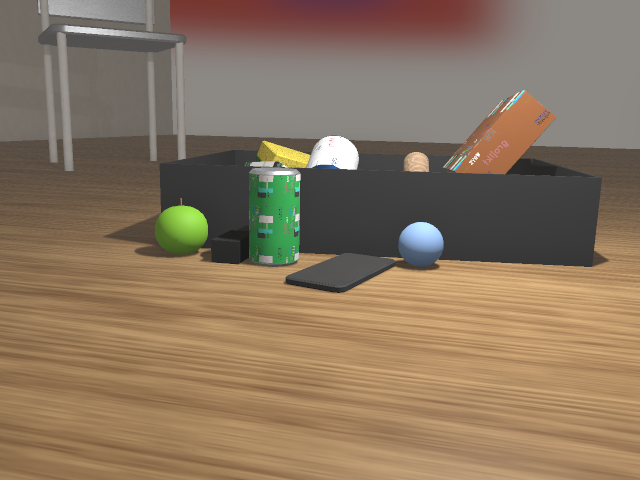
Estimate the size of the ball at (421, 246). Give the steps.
Real span ≈ 5.6 cm
Edge pixels: (411, 224), (430, 264)
Apparent span = √((430 - 411)² + (264 - 224)²) = 44 px
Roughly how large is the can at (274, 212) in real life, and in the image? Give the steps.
Real span ≈ 12.4 cm
Edge pixels: (274, 168), (274, 266)
Apparent span = 266 - 168 = 98 px
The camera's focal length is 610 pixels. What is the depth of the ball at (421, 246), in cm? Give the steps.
Depth = focal length × real span / apparent span = 610 × 5.6 / 44 = 77.6 cm
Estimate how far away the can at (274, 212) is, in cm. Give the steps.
Depth = focal length × real span / apparent span = 610 × 12.4 / 98 = 77.2 cm
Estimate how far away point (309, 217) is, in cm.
85.4
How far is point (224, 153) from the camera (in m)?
1.175
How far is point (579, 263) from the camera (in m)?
0.821
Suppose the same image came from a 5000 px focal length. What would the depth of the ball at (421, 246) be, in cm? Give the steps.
Depth = focal length × real span / apparent span = 5000 × 5.6 / 44 = 636.4 cm
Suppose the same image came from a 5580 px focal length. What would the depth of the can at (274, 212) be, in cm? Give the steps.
Depth = focal length × real span / apparent span = 5580 × 12.4 / 98 = 706.0 cm
